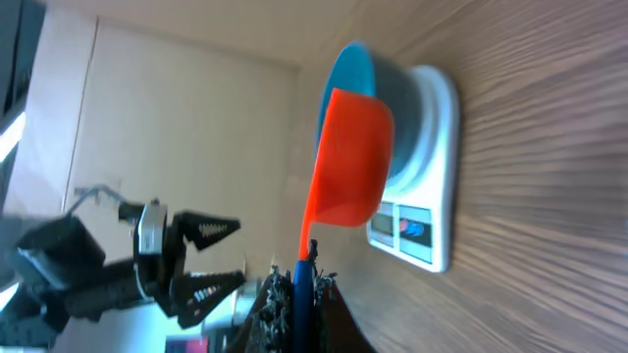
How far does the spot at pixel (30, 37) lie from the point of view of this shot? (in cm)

209.8 cm

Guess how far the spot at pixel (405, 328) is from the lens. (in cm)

36.5 cm

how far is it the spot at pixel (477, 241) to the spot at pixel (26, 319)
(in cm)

47.6 cm

